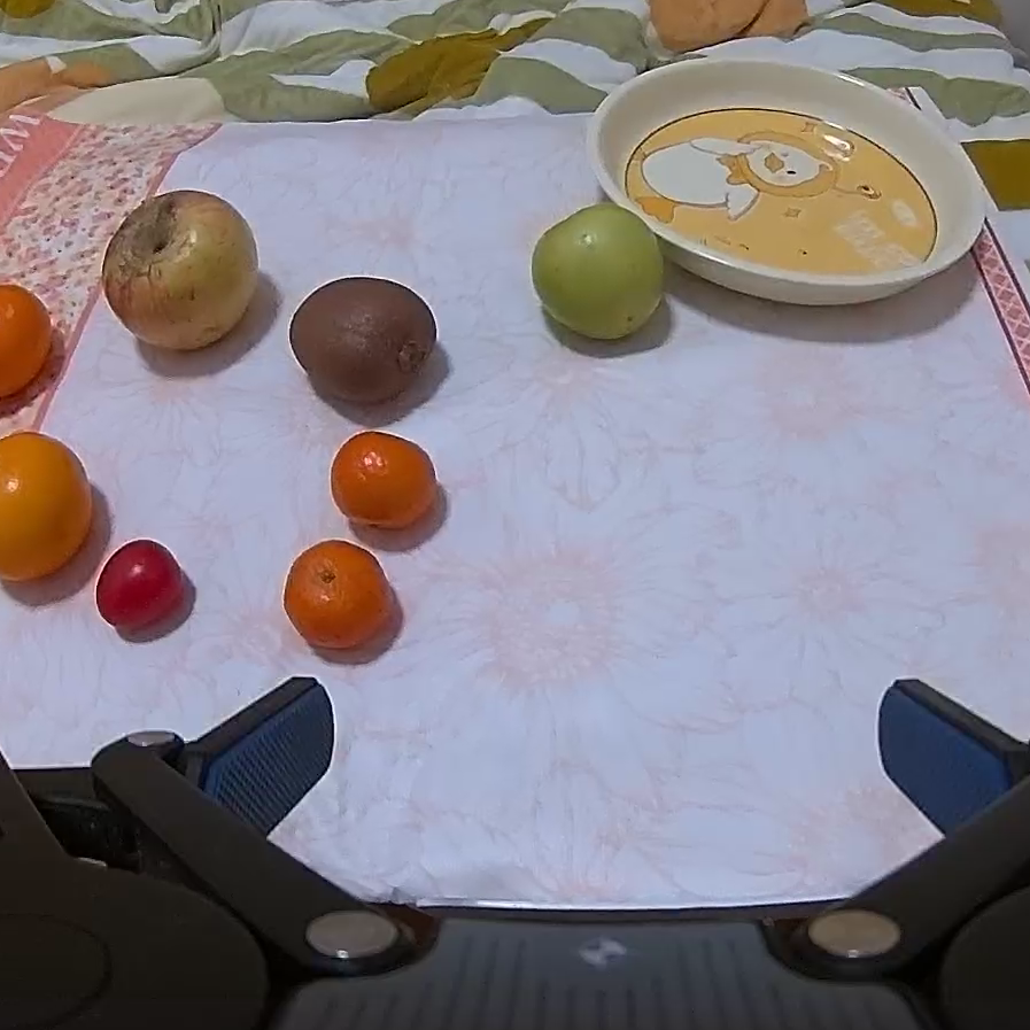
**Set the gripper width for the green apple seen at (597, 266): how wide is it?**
Best guess: 0.053 m.

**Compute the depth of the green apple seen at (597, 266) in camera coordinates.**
Estimated at 0.334 m.

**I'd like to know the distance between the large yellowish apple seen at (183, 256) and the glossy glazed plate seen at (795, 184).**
Estimated: 0.303 m.

